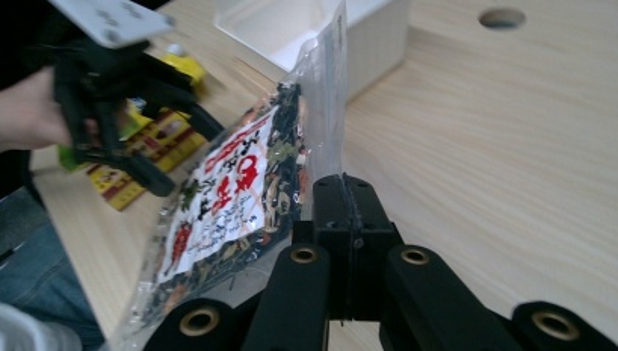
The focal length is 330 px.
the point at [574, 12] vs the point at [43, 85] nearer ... the point at [43, 85]
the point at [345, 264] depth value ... 3.0 inches
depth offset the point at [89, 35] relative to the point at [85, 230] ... -4.1 inches
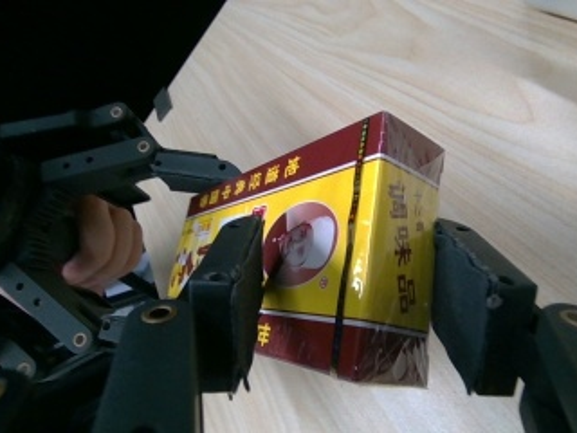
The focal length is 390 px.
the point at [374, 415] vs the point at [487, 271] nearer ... the point at [487, 271]
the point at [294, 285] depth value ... 3.9 inches
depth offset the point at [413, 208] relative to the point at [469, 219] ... -3.0 inches
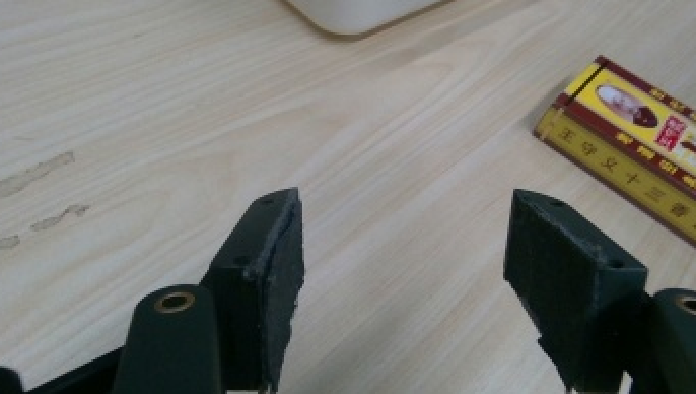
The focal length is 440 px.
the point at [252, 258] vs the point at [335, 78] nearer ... the point at [252, 258]
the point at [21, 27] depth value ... 8.6 inches
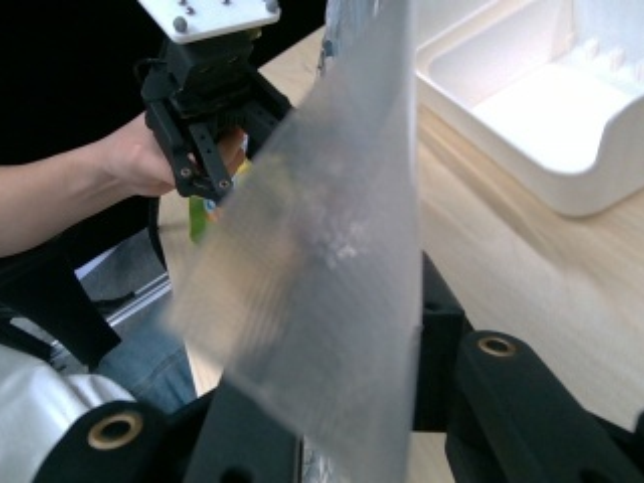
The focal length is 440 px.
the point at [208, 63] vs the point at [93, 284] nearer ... the point at [208, 63]
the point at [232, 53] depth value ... 9.8 inches
